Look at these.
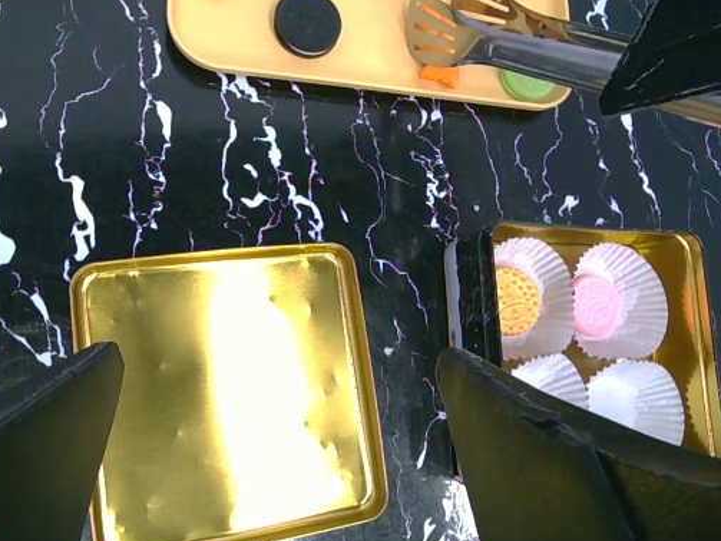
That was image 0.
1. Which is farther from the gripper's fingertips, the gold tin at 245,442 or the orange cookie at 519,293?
orange cookie
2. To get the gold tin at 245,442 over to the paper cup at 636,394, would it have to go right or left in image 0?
right
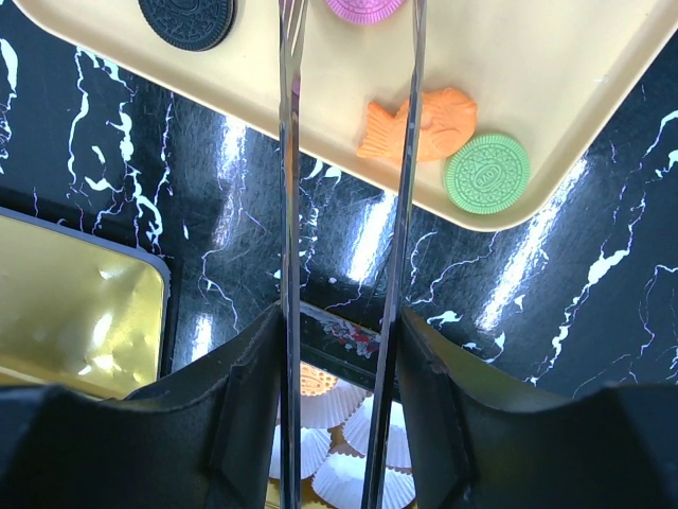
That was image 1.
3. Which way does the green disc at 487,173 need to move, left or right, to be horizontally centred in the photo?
left
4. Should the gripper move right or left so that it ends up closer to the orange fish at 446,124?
right
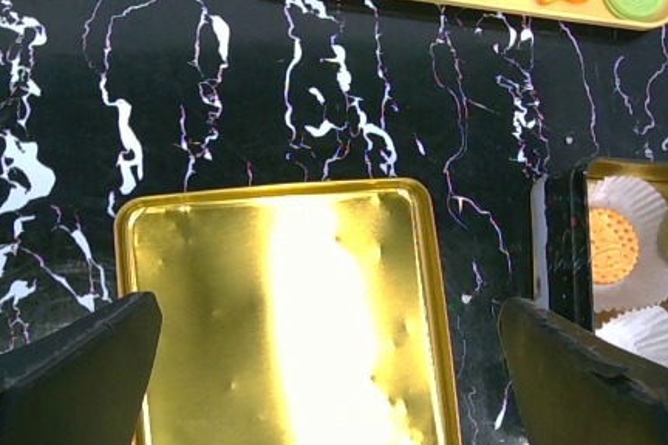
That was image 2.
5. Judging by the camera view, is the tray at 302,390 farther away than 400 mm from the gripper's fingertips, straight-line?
nope
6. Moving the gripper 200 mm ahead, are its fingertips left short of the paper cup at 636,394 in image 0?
nope
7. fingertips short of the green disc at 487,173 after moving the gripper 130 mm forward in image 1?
nope
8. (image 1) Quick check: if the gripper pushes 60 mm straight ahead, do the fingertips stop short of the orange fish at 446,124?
yep
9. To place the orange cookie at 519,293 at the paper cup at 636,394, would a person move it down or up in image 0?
down
